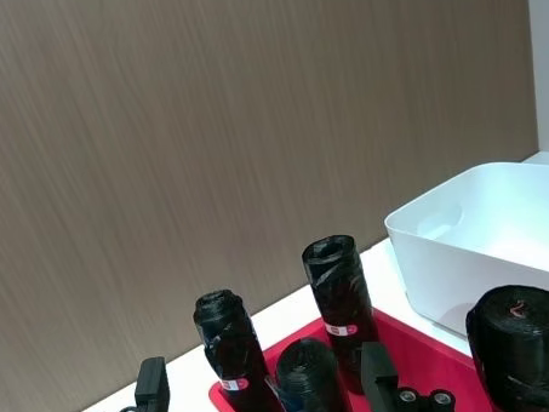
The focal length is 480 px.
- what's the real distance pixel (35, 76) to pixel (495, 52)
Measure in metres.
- ~0.684 metres
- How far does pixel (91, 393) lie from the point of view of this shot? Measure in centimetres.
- ~54.2 centimetres
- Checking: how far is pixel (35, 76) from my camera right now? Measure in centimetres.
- ~46.7 centimetres
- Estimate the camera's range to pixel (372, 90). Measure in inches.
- ~26.8 inches
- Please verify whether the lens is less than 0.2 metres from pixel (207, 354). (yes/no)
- No
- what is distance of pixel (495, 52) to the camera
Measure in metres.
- ~0.786 metres
